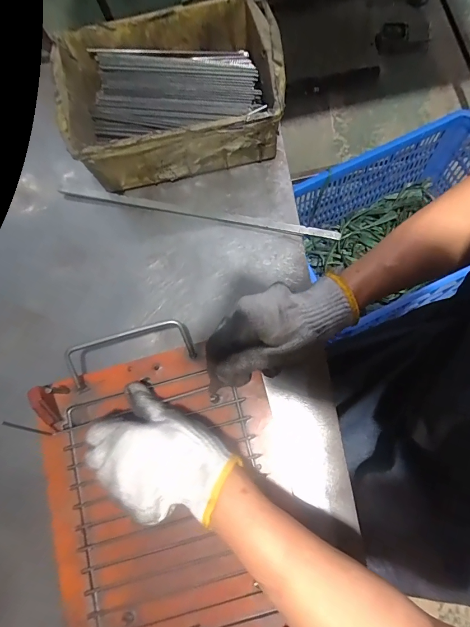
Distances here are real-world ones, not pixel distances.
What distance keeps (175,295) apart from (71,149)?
186mm

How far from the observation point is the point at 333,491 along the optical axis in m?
0.34

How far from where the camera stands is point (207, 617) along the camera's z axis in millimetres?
313

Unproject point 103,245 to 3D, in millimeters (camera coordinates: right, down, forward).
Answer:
(-159, -82, 440)

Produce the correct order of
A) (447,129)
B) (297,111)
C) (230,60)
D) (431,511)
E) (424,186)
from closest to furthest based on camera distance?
(431,511), (230,60), (447,129), (424,186), (297,111)

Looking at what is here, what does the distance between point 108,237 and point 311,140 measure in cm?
104.2

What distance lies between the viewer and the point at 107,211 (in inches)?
17.69

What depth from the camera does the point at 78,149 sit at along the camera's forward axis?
1.275ft

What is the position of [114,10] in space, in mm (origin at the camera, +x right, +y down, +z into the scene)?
(-520, -1334, 1650)

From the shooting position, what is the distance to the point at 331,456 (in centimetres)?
34.8

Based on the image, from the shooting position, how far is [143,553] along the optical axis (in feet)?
1.09

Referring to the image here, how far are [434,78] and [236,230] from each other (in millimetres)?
1273

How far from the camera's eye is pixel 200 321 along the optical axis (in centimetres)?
40.2

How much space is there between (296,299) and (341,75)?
132.3 centimetres

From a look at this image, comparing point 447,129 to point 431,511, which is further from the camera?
point 447,129

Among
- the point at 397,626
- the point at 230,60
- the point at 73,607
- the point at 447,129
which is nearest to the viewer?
the point at 397,626

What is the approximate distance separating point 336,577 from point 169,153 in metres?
0.44

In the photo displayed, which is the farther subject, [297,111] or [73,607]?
[297,111]

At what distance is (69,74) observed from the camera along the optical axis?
1.555 ft

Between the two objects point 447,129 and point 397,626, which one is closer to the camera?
point 397,626

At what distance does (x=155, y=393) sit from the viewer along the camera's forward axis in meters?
0.37

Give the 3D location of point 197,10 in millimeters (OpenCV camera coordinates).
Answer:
(-41, -354, 428)

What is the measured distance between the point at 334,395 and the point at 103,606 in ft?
1.25
